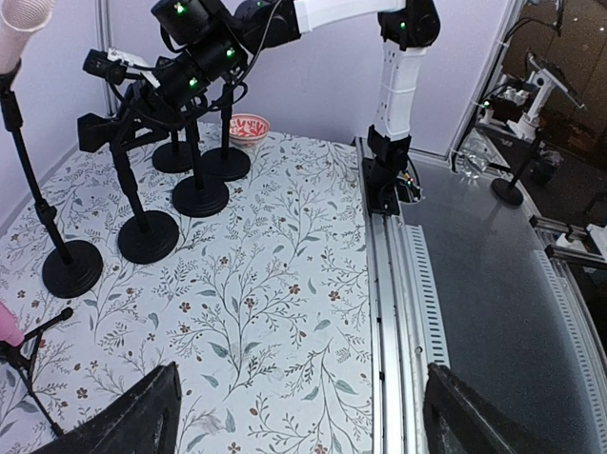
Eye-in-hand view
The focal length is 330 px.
[request] How far away does the spot at pixel 212,268 sit from the point where this was shot? I need it in centimeters. Answer in JSON.
[reply] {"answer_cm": 49.9}
[request] Is the spot at pixel 384,291 farther from the camera than the spot at pixel 117,375, or is it the other way around? Answer in JSON.
[reply] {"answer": "spot at pixel 384,291"}
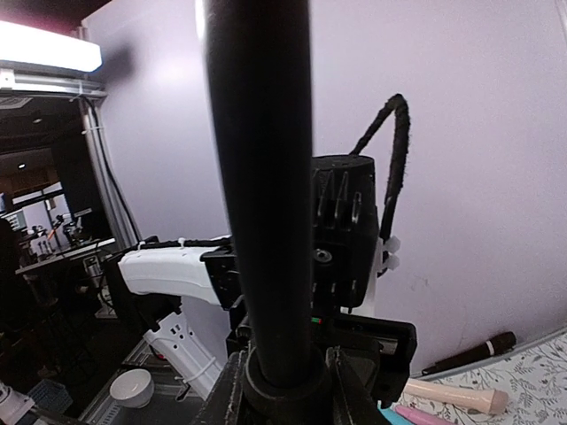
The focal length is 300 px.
[request] How far away does the spot at pixel 207,362 sit from the point where this was shot? I need it in centimeters. Answer in JSON.
[reply] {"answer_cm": 39.5}
[request] Is the spot at pixel 109,400 farther from the camera than the spot at pixel 265,165, or is it the other way around? Answer in JSON.
[reply] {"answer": "spot at pixel 109,400"}
